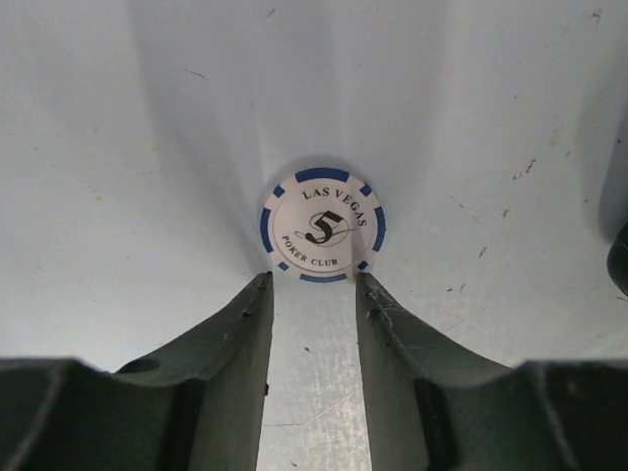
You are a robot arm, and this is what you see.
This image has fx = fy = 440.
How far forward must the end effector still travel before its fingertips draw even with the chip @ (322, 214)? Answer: Approx. 1.1 centimeters
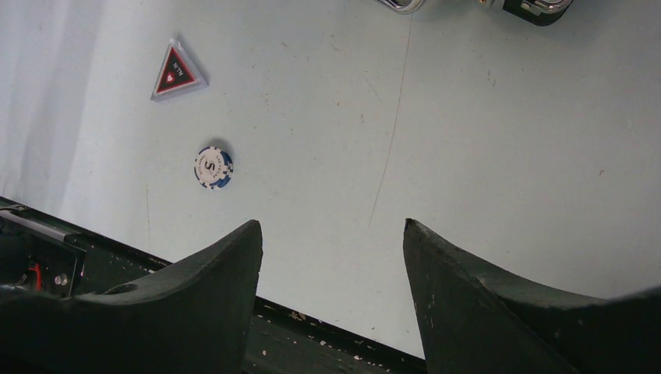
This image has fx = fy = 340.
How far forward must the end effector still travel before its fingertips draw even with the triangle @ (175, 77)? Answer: Approx. 23.7 centimeters
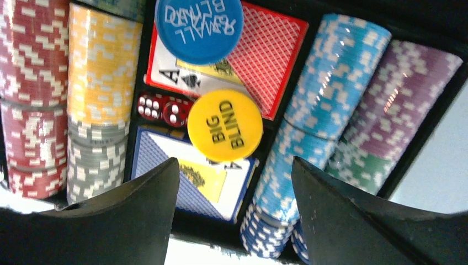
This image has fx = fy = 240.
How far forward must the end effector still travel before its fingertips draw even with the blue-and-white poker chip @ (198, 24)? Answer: Approx. 5.2 centimeters
